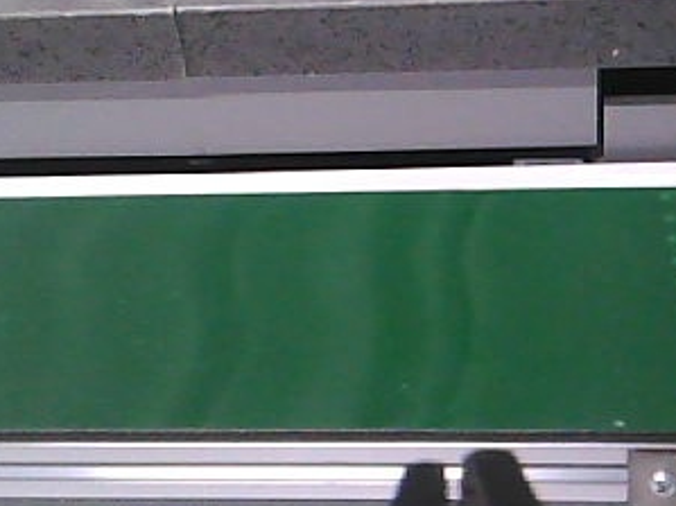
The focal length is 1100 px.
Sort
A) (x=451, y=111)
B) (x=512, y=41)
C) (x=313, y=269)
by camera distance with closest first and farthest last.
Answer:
1. (x=313, y=269)
2. (x=512, y=41)
3. (x=451, y=111)

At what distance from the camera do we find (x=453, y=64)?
0.57 metres

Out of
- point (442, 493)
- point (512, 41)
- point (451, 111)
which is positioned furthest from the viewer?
point (451, 111)

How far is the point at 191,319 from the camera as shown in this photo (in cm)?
37.0

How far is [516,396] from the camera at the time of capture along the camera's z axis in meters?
0.31

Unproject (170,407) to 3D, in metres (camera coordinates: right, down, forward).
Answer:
(-0.048, 0.045, 0.329)

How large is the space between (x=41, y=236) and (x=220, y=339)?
0.11m

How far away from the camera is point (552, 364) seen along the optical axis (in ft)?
1.05

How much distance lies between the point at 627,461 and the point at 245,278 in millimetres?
156

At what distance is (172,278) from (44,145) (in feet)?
0.93

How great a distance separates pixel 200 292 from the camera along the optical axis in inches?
15.20

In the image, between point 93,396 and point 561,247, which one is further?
point 561,247

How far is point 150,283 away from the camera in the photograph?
39.5cm

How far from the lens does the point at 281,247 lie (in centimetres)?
40.6

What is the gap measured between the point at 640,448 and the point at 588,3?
1.037 ft

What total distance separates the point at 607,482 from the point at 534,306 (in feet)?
0.24

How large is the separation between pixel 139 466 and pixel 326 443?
2.22 inches

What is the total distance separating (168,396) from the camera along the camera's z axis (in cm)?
33.5

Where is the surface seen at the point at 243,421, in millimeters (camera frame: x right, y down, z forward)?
(-26, 48, 319)

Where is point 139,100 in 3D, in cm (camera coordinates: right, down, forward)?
(-10.8, -8.4, 62.4)

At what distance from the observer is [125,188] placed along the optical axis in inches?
24.90

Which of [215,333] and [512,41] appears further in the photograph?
[512,41]

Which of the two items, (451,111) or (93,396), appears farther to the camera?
(451,111)
